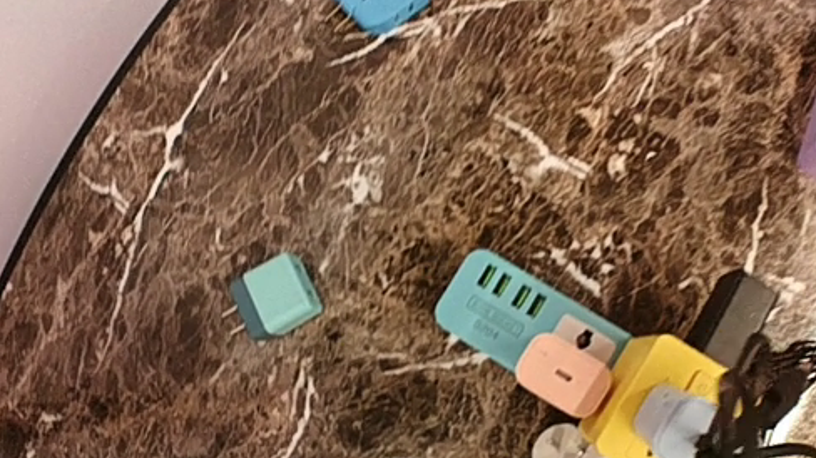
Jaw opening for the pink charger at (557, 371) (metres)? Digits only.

0.027

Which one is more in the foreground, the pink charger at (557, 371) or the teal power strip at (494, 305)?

pink charger

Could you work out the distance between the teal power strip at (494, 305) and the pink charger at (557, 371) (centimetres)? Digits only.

6.4

